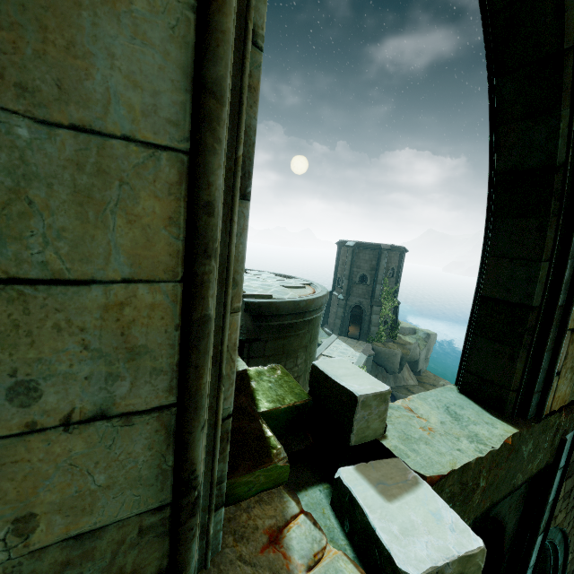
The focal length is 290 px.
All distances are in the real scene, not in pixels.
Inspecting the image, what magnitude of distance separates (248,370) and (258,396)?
384 millimetres

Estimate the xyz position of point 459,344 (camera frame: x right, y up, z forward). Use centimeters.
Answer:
(3952, -1324, 6569)

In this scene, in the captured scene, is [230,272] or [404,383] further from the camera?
[404,383]

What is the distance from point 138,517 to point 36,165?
1047mm

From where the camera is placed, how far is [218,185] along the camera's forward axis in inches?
32.0

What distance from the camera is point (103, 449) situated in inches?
32.4

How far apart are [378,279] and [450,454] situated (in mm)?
27099

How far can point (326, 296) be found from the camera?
7668 mm

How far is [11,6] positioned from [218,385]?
1.13 metres

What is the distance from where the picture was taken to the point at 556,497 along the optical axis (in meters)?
3.76

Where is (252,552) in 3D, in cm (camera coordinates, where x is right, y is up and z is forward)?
(-16, -127, 137)

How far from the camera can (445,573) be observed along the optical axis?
1.38m

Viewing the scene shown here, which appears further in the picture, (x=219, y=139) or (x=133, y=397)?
(x=133, y=397)

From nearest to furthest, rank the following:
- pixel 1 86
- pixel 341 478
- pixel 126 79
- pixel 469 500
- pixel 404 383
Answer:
pixel 1 86 < pixel 126 79 < pixel 341 478 < pixel 469 500 < pixel 404 383

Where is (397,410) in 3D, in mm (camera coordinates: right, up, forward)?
(1098, -1222, 2844)

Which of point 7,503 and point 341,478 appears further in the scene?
point 341,478

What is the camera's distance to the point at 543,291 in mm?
2742

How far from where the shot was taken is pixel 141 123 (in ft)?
2.35

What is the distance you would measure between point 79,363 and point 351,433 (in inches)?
74.9

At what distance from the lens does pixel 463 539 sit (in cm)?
149

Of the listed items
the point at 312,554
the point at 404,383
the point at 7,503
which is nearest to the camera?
the point at 7,503

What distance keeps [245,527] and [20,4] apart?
2.04 m

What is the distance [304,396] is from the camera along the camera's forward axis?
250cm
